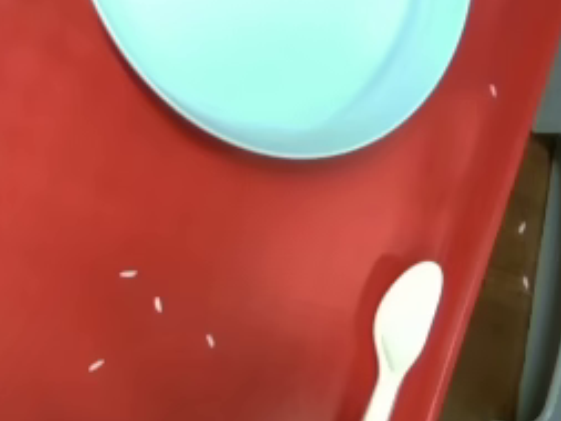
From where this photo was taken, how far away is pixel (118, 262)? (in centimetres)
27.0 cm.
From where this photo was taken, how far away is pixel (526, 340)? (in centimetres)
39.7 cm.
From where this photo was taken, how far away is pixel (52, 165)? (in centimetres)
25.7 cm.
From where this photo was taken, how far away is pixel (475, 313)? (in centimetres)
37.7 cm.
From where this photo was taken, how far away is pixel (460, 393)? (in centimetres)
37.2 cm.
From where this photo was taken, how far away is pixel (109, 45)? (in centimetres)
26.9 cm.
